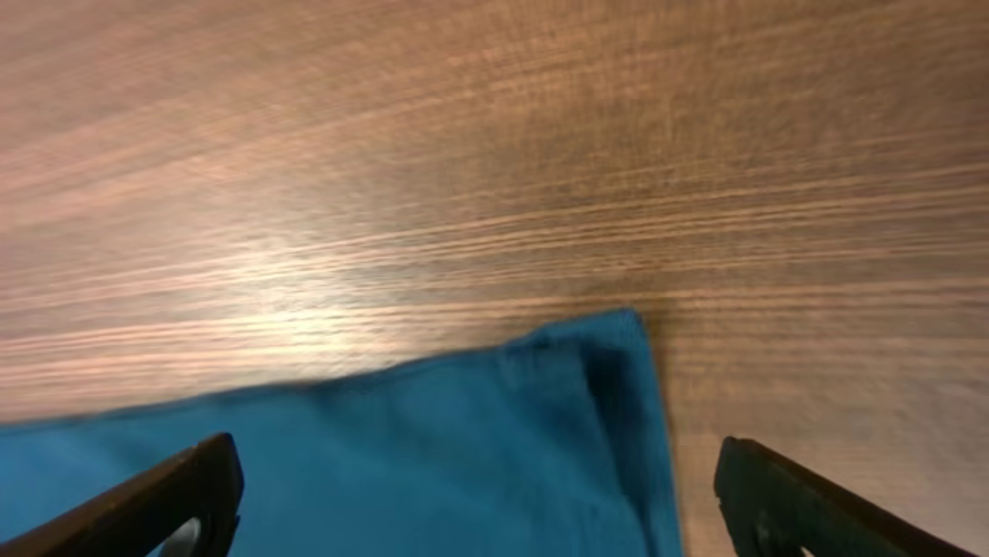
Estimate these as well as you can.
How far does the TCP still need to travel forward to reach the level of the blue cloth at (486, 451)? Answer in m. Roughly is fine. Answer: Approximately 0.05 m
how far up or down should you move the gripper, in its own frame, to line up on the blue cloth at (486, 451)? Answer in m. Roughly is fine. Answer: Down: 0.05 m
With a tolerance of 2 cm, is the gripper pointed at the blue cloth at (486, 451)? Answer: No
